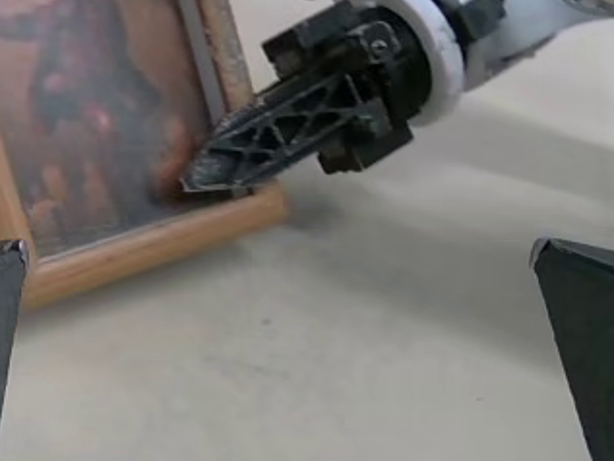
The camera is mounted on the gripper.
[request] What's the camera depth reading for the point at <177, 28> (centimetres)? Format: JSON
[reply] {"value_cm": 30.0}
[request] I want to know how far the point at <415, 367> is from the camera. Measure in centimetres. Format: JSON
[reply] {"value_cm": 29.1}
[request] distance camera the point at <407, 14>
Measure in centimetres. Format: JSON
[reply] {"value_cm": 30.4}
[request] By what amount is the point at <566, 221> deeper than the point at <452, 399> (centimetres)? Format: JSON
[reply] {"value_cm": 10.9}
